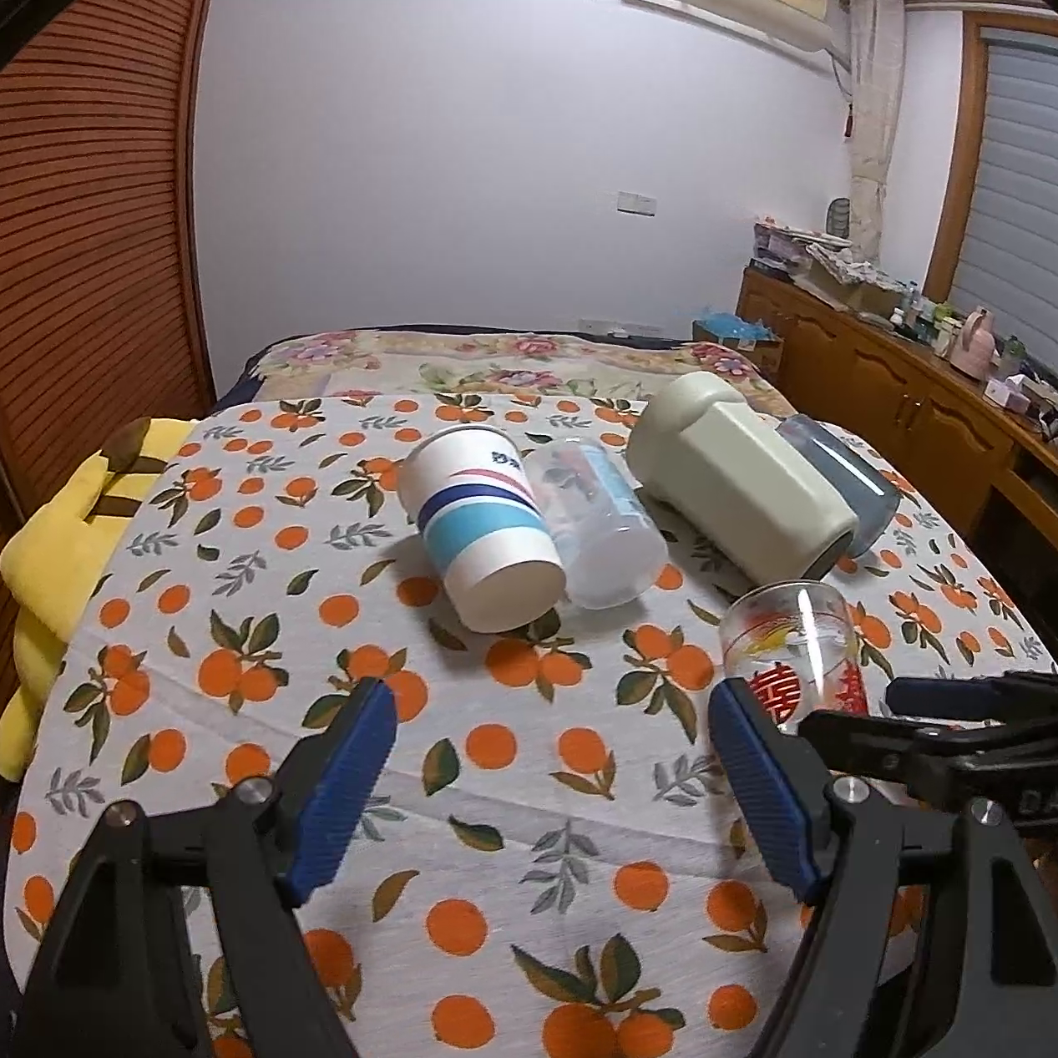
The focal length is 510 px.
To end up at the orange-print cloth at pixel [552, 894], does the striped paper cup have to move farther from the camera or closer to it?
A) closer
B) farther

A) closer

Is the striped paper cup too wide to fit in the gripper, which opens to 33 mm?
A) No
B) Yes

B) Yes

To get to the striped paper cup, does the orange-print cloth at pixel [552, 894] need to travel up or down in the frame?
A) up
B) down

A) up

